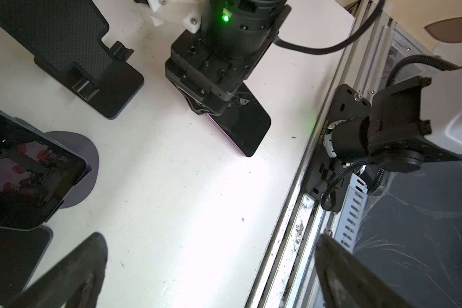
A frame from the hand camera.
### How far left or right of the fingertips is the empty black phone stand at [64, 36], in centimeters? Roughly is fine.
Roughly 13 cm left for the empty black phone stand at [64, 36].

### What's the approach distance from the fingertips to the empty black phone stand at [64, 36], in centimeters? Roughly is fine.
Around 14 cm forward.

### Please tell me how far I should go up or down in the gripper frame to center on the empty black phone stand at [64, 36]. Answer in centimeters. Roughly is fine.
The up/down offset of the empty black phone stand at [64, 36] from the tool axis, in the end effector's frame, is 7 cm up.

